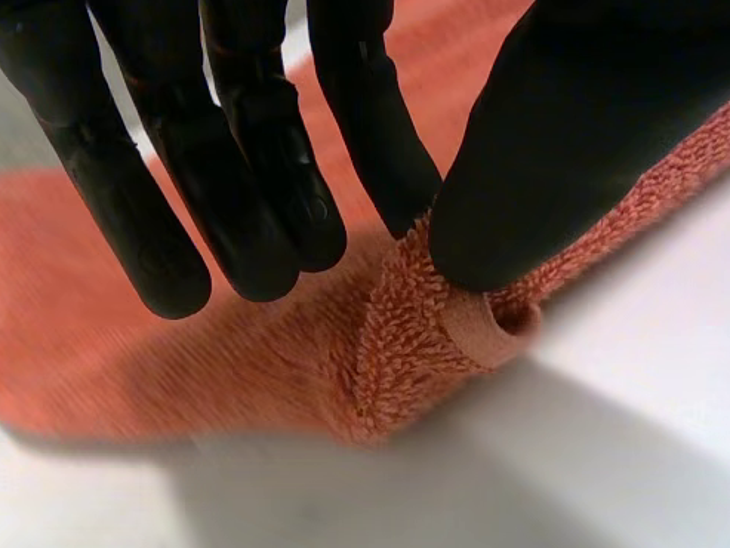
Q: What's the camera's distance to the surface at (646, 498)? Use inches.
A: 4.3 inches
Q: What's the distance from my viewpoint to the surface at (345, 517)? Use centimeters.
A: 12.6 centimeters
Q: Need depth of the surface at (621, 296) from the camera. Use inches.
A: 5.7 inches
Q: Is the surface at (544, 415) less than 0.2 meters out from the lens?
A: yes
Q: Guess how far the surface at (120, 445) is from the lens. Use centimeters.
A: 17.6 centimeters
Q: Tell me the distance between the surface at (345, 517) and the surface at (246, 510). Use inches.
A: 1.1 inches
